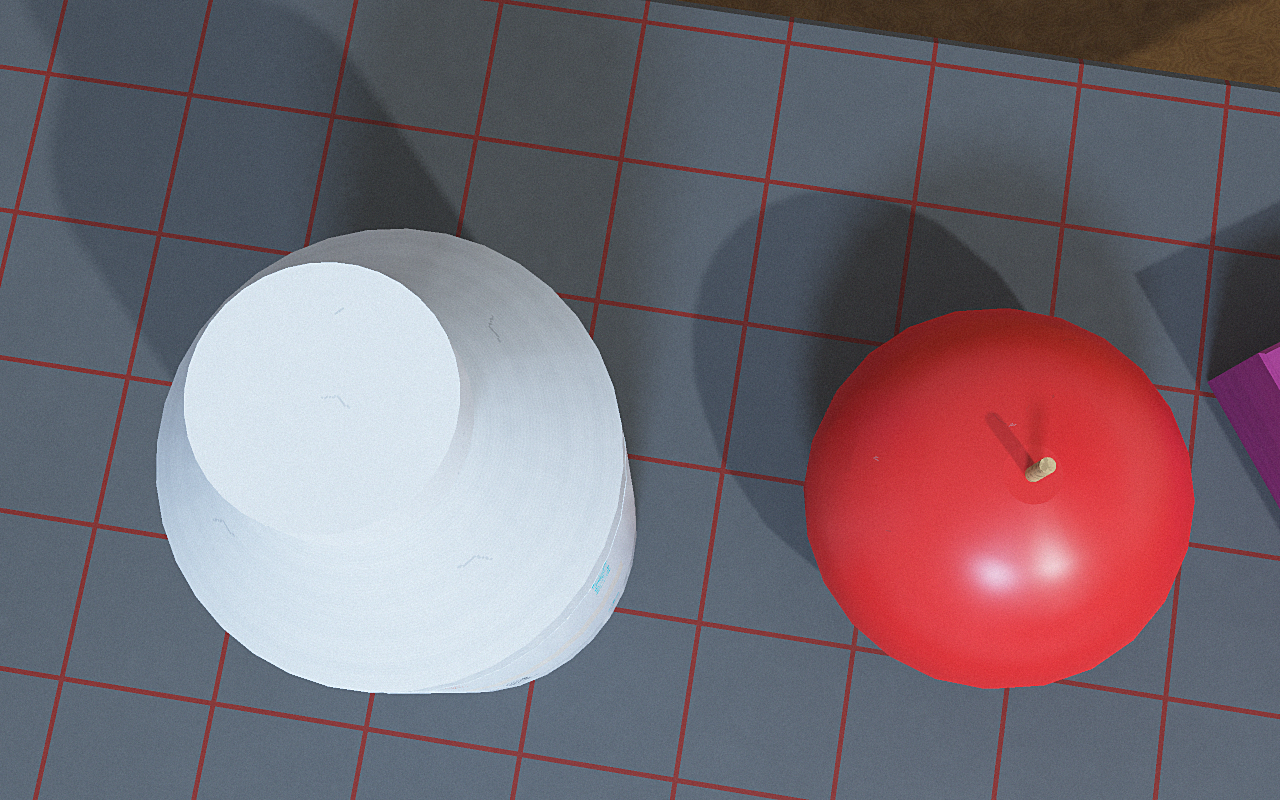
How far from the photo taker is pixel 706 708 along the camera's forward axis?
31.0 cm

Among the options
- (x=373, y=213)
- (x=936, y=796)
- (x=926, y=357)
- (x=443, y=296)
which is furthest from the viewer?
(x=373, y=213)

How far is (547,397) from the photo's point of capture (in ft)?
0.678

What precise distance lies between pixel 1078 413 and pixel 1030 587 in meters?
0.029

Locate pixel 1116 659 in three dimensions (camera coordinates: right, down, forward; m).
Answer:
(0.091, 0.049, 0.311)

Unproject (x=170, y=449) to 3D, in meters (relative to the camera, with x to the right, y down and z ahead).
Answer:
(-0.062, 0.007, 0.214)

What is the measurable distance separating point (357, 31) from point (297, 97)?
1.9 cm

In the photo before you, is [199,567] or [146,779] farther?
[146,779]

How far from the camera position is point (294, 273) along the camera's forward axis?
0.179 metres

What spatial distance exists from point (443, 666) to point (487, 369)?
0.041 meters

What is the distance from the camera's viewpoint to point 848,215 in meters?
0.327

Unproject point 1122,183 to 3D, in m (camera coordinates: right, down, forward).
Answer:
(0.097, -0.043, 0.327)

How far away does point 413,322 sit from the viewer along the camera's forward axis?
0.582 ft

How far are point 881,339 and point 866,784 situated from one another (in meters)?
0.086

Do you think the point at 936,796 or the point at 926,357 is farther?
the point at 936,796

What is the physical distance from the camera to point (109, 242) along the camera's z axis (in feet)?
1.078

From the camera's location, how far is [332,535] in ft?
0.574

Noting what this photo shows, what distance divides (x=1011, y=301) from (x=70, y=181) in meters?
0.191

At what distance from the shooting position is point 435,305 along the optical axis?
0.201 m

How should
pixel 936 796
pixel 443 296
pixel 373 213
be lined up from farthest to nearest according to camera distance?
pixel 373 213, pixel 936 796, pixel 443 296

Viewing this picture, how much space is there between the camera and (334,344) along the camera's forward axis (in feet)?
0.581

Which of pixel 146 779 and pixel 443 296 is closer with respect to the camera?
pixel 443 296
